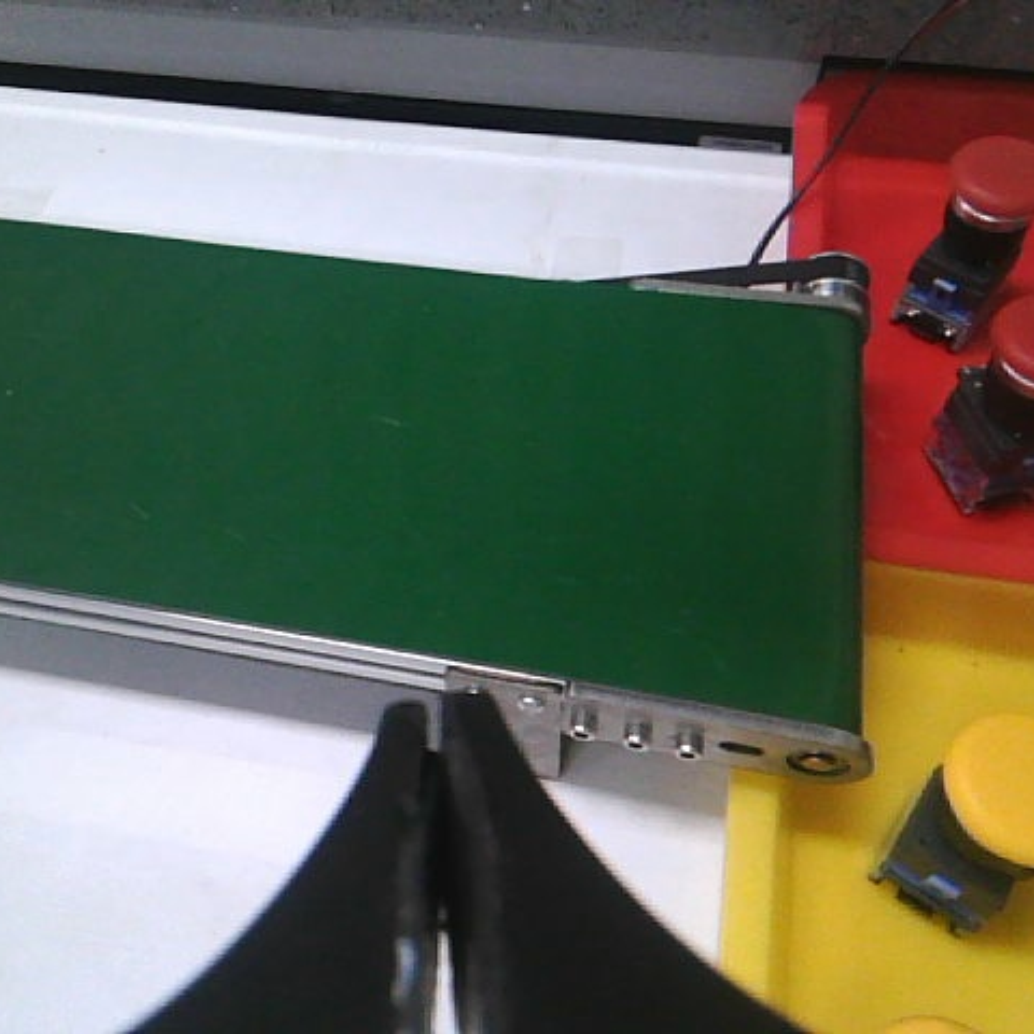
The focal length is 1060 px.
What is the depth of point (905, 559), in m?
0.345
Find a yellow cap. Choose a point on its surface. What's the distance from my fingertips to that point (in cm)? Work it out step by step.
Where the fingertips would meet: pixel (457, 783), depth ~ 11.7 cm
Yellow cap: pixel (1028, 791), depth ~ 25.6 cm
Ahead = object depth - fingertip depth = 25.6 - 11.7 = 13.9 cm
Right of the fingertips ~ 14.0 cm
Down from the fingertips ~ 4.0 cm
Distance = sqrt(ahead**2 + right**2 + down**2) = sqrt(13.9**2 + 14.0**2 + 4.0**2) = 20.1 cm
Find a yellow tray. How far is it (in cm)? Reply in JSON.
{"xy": [821, 942], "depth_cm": 31.0}
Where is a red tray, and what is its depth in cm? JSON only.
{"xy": [875, 205], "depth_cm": 47.8}
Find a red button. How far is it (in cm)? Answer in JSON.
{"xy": [1009, 177], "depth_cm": 37.2}
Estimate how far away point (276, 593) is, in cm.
31.0
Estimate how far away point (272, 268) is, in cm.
38.4
